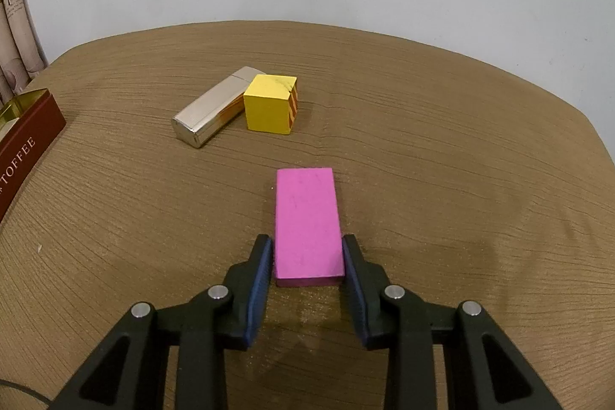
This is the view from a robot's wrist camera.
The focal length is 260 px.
**Question:** Centring the silver box at (211, 111) horizontally in the frame: does it need to travel right or left?
**Answer:** Right.

**Question:** Is the pink block at (306, 220) to the left or right of the silver box at (211, 111) in the image?
**Answer:** Right.

**Question:** width of the pink block at (306, 220) more than 0.07 meters? True or false?
**Answer:** False.

**Question:** where is the pink block at (306, 220) relative to the yellow cube at (270, 109) in camera left/right, up/down, forward/back terms? Measure in m. Roughly is fine.
**Answer:** 0.02 meters right; 0.06 meters down; 0.04 meters back.

**Question:** For reaching the pink block at (306, 220), does the silver box at (211, 111) go up or down in the picture?
**Answer:** Down.

